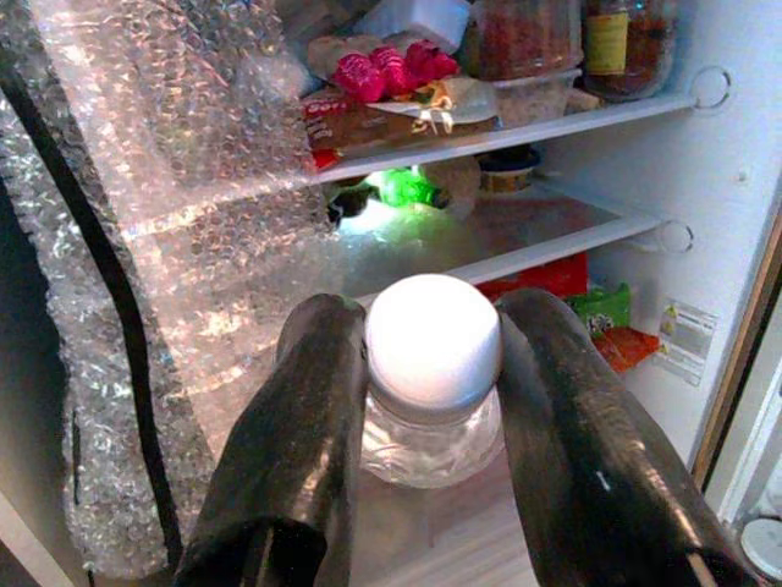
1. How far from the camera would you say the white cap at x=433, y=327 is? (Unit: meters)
0.089 m.
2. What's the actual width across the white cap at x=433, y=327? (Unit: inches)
0.9 in.
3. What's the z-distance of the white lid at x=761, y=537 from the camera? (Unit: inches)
25.7 in.
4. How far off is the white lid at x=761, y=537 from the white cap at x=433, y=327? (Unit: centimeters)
79.8 cm.
